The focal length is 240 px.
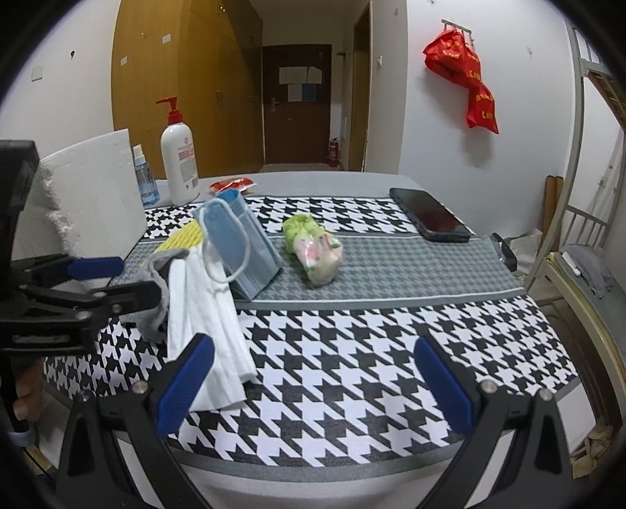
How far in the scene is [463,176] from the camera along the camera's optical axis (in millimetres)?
1184

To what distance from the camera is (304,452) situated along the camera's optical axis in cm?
10.0

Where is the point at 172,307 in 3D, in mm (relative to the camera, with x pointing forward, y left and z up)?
(149, 101, -29)

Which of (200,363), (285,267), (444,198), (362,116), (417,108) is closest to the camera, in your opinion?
(200,363)

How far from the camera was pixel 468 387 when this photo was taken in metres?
0.06

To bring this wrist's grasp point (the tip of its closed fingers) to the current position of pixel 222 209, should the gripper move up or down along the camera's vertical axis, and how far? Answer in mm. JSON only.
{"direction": "up", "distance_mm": 74}

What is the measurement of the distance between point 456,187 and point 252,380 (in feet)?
5.04

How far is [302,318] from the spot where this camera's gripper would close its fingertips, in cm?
5.2

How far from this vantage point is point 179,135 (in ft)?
1.01

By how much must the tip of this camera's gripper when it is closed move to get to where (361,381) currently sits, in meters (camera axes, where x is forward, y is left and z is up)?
(0.007, -0.029, -0.036)

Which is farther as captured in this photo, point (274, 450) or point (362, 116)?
point (362, 116)

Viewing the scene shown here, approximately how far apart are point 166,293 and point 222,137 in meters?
2.14

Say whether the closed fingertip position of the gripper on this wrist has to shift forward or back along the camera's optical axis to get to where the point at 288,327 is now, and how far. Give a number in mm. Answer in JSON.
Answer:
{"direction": "forward", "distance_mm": 43}

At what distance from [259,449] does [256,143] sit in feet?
11.55

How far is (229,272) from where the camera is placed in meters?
0.17

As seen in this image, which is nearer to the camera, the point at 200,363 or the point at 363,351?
the point at 200,363

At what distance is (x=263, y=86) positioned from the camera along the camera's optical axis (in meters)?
2.86

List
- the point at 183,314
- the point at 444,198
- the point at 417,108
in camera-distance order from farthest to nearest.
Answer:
1. the point at 444,198
2. the point at 417,108
3. the point at 183,314

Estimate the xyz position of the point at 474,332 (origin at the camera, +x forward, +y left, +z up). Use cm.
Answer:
(16.1, -13.4, -5.5)

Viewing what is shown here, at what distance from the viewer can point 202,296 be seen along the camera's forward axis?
0.500 feet

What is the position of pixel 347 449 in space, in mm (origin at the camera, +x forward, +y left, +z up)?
(101, -18, -99)

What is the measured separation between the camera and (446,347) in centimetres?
15.3

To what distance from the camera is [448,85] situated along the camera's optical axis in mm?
865

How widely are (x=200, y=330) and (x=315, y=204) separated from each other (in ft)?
0.86

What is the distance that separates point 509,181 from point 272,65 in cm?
349.1

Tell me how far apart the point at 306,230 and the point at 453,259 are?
17.1 centimetres

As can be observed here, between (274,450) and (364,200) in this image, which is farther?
(364,200)
